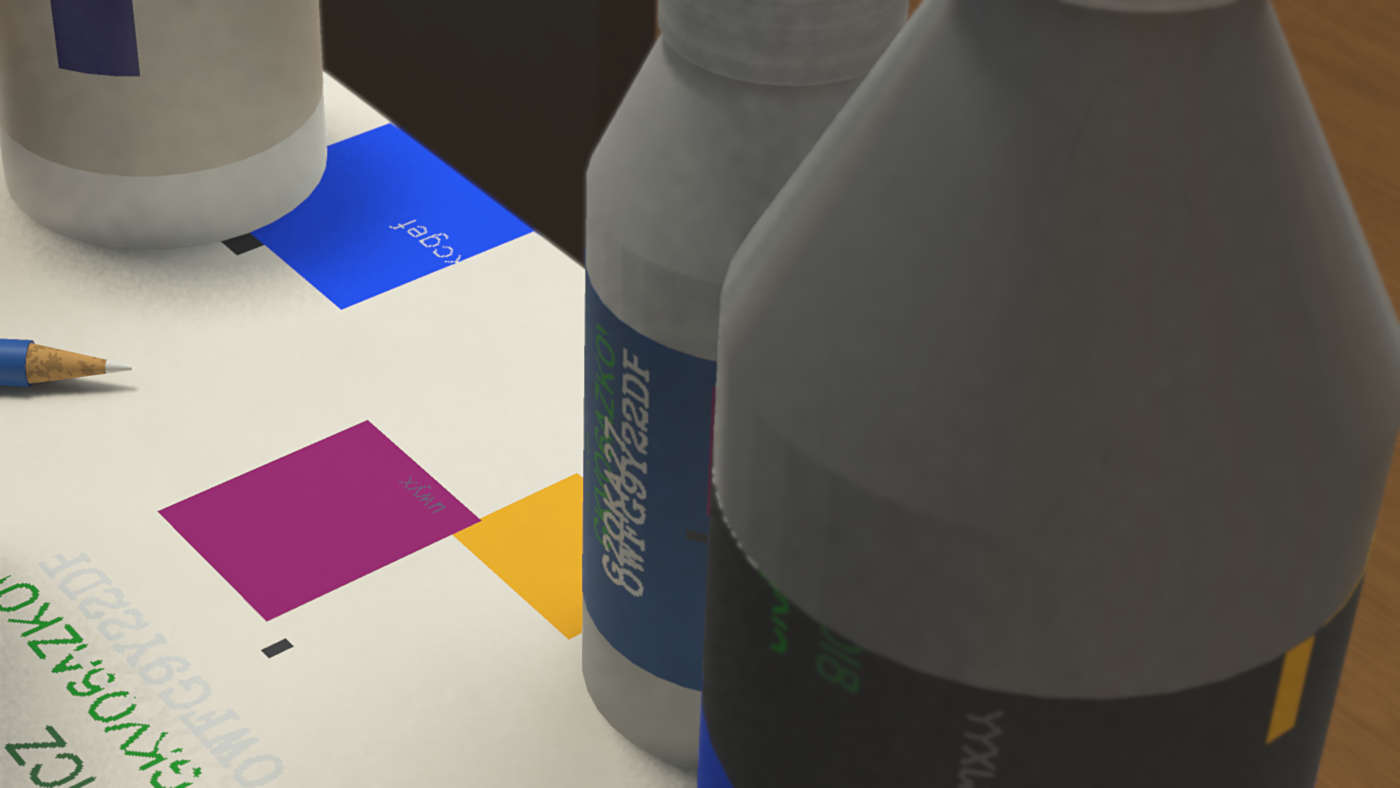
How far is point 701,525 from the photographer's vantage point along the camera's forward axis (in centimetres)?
34.5

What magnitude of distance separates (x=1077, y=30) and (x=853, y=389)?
0.04 metres

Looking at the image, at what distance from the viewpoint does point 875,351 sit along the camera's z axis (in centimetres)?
22.7

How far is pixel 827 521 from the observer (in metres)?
0.23

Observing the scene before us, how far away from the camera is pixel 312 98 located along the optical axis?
0.47 meters

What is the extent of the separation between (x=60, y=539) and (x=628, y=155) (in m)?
0.13

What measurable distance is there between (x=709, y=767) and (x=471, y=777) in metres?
0.10

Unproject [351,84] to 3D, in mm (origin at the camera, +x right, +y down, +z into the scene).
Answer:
(-203, -180, 1576)

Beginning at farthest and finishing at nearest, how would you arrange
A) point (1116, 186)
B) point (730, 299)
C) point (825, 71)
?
1. point (825, 71)
2. point (730, 299)
3. point (1116, 186)

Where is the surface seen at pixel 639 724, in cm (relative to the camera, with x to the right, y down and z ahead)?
(-0.8, 4.5, 37.2)

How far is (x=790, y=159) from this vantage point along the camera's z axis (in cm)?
31.8

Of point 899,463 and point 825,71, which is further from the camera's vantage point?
point 825,71

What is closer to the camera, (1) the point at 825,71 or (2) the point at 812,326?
(2) the point at 812,326

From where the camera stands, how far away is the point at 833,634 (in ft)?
0.78

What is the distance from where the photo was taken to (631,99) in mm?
332

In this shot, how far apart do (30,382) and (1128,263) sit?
257 mm

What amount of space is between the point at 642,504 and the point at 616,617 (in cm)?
2.3

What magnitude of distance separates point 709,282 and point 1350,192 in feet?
6.00

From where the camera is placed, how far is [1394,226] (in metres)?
2.04

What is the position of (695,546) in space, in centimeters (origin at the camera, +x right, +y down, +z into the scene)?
(-0.1, 2.0, 34.8)

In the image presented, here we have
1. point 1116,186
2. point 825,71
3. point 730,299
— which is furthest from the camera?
point 825,71

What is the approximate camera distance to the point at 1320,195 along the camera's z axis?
0.749ft
